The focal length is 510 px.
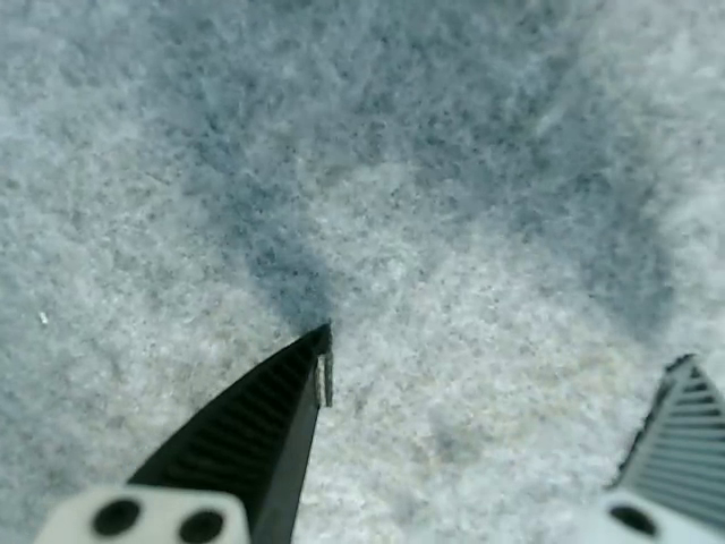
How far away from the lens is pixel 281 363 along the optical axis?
4.67 inches

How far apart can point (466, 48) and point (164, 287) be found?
0.103 m

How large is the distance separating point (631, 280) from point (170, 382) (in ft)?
0.441

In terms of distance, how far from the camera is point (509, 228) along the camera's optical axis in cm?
13.7

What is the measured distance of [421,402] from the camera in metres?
0.150

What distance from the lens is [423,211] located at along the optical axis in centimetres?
13.7

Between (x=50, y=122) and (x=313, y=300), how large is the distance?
0.278ft

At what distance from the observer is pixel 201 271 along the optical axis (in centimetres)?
14.5

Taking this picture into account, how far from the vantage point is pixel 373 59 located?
0.423ft

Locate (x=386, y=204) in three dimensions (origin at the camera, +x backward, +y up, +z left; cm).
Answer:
(-13.7, 1.9, -0.6)

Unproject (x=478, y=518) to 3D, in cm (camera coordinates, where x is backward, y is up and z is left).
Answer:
(-15.9, -7.5, -3.6)

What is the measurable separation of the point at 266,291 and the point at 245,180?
31mm

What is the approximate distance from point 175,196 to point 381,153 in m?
0.057

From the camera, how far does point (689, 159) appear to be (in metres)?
0.130

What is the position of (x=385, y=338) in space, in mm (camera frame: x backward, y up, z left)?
(-146, -18, -7)

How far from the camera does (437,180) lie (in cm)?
13.5

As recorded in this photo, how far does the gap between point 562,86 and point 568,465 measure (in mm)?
107

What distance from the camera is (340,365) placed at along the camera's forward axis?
0.489 feet
